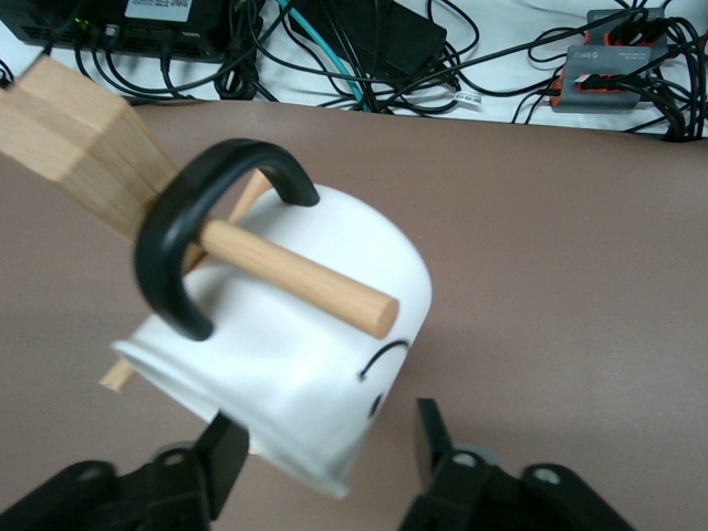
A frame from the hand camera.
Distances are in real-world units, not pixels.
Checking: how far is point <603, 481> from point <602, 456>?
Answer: 2.2 centimetres
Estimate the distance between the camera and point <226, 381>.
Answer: 12.4 centimetres
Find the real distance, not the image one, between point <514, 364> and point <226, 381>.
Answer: 35.5 centimetres
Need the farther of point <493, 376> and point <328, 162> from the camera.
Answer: point <328, 162>
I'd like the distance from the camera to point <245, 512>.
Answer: 37.5 centimetres
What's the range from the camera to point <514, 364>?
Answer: 41.7 centimetres
